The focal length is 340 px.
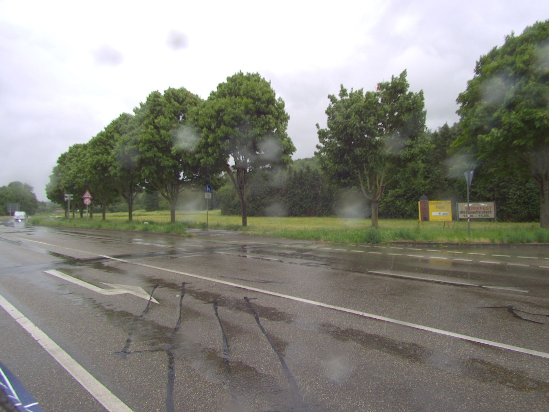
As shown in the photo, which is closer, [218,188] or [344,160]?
[344,160]

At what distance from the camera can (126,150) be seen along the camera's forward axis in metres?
27.6

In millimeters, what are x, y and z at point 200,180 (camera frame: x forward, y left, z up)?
(29457, 6398, 2105)

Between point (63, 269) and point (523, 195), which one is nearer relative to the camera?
point (63, 269)

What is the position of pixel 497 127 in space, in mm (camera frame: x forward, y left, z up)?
(19139, -12461, 4239)

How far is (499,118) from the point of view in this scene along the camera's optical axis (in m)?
18.7

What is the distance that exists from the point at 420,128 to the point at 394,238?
826 centimetres

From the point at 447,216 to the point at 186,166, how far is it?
1999 cm

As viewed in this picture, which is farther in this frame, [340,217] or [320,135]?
[340,217]

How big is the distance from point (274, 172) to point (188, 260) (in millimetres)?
15716

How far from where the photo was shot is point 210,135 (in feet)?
72.6

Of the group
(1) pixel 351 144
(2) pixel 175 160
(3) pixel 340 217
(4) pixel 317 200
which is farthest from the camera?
(4) pixel 317 200

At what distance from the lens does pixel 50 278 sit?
24.7ft

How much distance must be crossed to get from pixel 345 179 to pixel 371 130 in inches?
145

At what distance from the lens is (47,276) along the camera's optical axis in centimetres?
783

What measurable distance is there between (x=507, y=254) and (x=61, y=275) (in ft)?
51.7

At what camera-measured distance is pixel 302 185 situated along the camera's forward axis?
60949mm

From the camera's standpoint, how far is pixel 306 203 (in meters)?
58.3

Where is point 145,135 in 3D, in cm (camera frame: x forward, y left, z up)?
(2838, 1067, 572)

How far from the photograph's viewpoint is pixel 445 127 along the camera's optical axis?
147ft

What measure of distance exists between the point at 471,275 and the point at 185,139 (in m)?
18.4

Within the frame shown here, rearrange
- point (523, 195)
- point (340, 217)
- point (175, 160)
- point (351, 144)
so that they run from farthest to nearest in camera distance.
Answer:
point (340, 217)
point (523, 195)
point (175, 160)
point (351, 144)

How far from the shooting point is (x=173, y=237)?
20.6m
